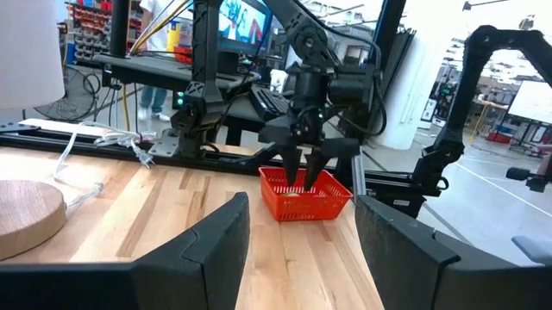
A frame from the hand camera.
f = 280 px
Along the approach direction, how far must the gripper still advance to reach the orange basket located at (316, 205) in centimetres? 34
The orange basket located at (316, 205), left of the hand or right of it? right
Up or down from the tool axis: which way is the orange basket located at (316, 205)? down
